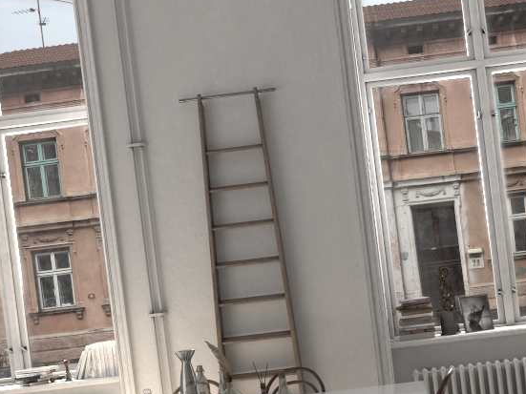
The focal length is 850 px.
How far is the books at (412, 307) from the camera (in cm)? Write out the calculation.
Edge pixels: (397, 309), (431, 304)
Actual size ≈ 24.9 cm
Size in the image = √((431 − 397)² + (309 − 304)²) = 34 px
Distance = focal length × actual size / size in the image = 850 × 24.9 / 34 = 622.5 cm
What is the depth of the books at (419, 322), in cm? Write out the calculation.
Edge pixels: (398, 324), (434, 321)
Actual size ≈ 26.0 cm
Size in the image = √((434 − 398)² + (324 − 321)²) = 36 px
Distance = focal length × actual size / size in the image = 850 × 26.0 / 36 = 613.9 cm
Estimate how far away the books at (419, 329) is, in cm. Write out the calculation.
Edge pixels: (399, 329), (435, 327)
Actual size ≈ 26.0 cm
Size in the image = √((435 − 399)² + (329 − 327)²) = 36 px
Distance = focal length × actual size / size in the image = 850 × 26.0 / 36 = 613.9 cm
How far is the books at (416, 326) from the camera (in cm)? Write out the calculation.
Edge pixels: (399, 327), (435, 326)
Actual size ≈ 26.1 cm
Size in the image = √((435 − 399)² + (327 − 326)²) = 36 px
Distance = focal length × actual size / size in the image = 850 × 26.1 / 36 = 616.2 cm
